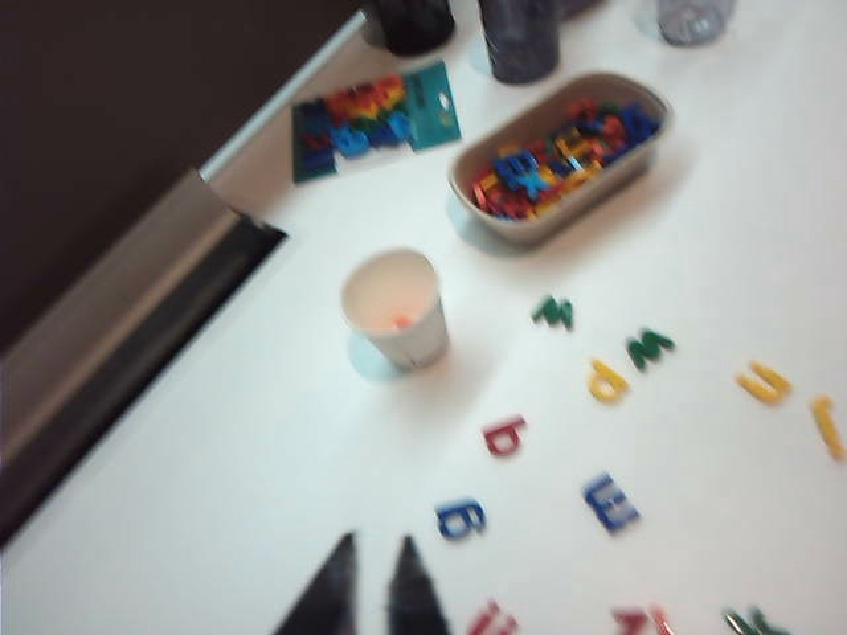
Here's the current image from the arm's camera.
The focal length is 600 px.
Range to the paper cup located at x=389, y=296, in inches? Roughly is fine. 18in
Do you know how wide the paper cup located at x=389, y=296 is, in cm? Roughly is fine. 7cm
